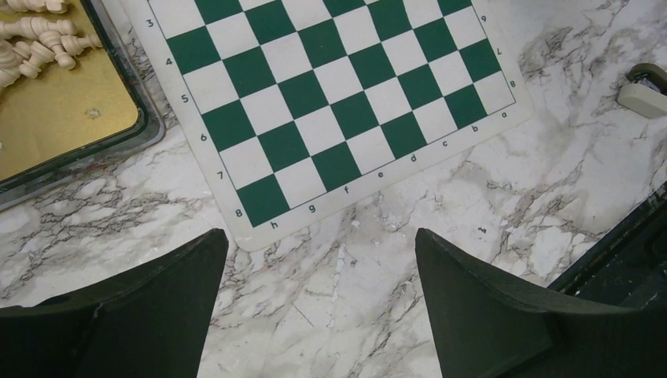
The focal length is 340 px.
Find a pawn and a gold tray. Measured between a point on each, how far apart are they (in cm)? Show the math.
Pawn: pixel (42, 55), depth ≈ 27.0 cm
Gold tray: pixel (68, 108), depth ≈ 28.3 cm
Offset across the image ≈ 4.0 cm
Depth offset = 28.3 − 27.0 = 1.3 cm
Straight-line distance = √(offset across the image² + depth offset²) = √(4.0² + 1.3²) = 4.2 cm
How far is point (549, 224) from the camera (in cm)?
36.0
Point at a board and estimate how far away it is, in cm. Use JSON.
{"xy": [332, 94], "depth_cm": 32.4}
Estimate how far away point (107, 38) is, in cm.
25.2
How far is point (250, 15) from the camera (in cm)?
31.4
